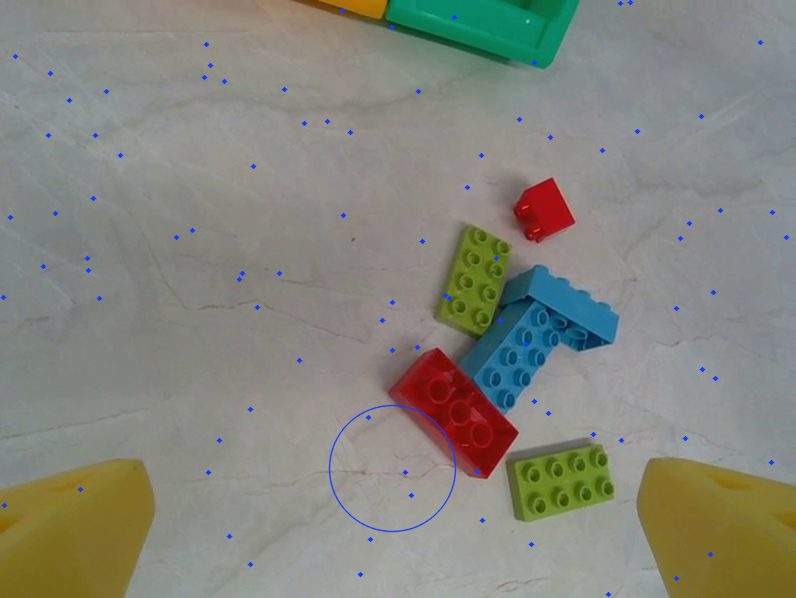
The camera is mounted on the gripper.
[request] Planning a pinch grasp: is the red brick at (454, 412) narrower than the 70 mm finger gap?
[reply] yep
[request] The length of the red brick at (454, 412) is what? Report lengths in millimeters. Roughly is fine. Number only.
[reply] 67
